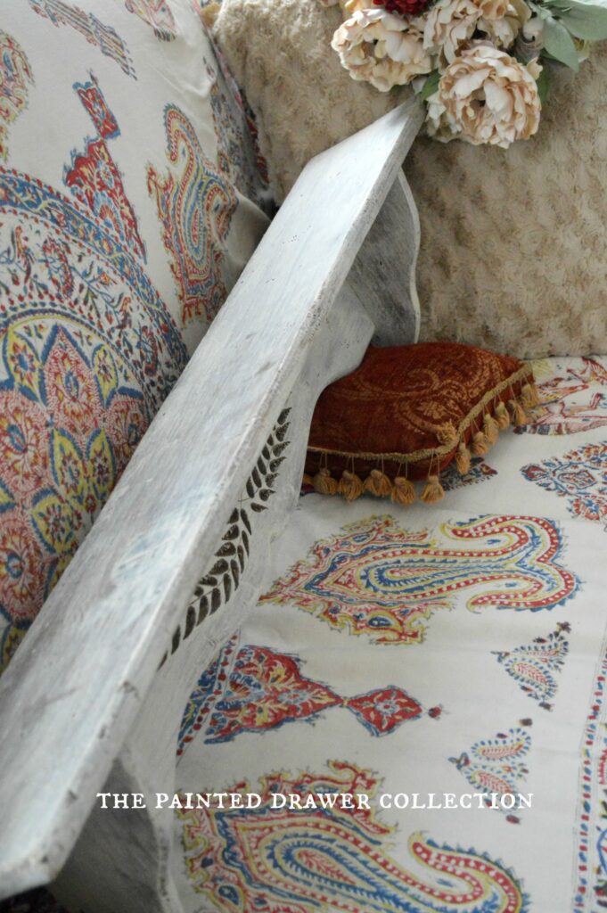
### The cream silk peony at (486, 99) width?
0.093 metres

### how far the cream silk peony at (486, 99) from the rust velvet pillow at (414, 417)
0.271 metres

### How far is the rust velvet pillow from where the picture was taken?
1.187 metres

